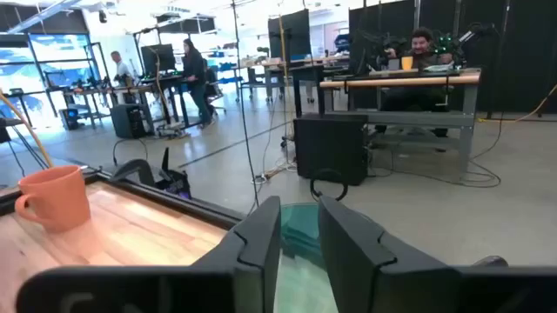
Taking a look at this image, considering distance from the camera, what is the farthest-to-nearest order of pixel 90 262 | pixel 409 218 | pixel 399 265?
pixel 409 218 > pixel 90 262 > pixel 399 265

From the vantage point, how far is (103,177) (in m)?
0.699

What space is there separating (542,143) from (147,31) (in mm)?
5882

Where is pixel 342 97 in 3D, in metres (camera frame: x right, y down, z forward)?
(0.647, -0.597, 2.737)

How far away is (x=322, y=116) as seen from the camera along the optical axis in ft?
8.349

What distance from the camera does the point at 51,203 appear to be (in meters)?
0.464

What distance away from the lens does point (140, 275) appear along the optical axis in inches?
1.35

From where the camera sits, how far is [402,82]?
2103 millimetres

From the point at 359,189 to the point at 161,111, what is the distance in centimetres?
319.0

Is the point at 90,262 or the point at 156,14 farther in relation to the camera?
the point at 156,14

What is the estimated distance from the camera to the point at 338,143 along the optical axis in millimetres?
2386

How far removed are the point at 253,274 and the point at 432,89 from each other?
102.40 inches

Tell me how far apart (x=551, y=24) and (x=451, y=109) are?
1.813 meters

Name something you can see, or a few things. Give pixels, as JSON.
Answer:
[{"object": "tumbler", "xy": [300, 252]}]

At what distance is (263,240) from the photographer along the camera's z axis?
0.070 meters

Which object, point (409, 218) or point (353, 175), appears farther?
point (353, 175)

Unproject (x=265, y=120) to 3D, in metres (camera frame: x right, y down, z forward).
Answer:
(-0.181, -0.633, 4.616)

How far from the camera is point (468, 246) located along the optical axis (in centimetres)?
167.0
